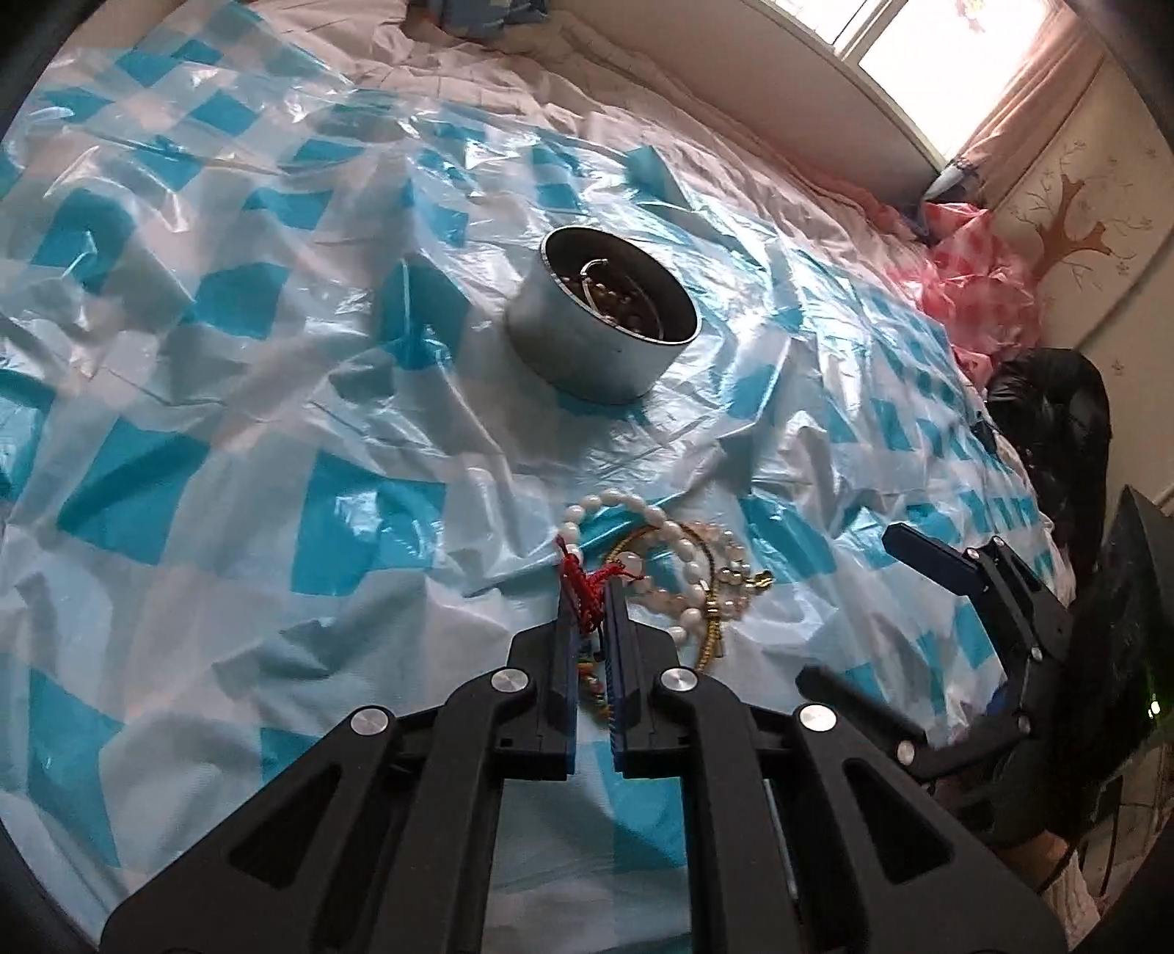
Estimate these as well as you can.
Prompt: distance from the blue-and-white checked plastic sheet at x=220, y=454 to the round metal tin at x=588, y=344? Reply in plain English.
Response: They're about 6.6 inches apart.

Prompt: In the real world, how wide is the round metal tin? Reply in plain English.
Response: I'd estimate 3.4 inches.

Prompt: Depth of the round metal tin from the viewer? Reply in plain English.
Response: 8.2 inches or so.

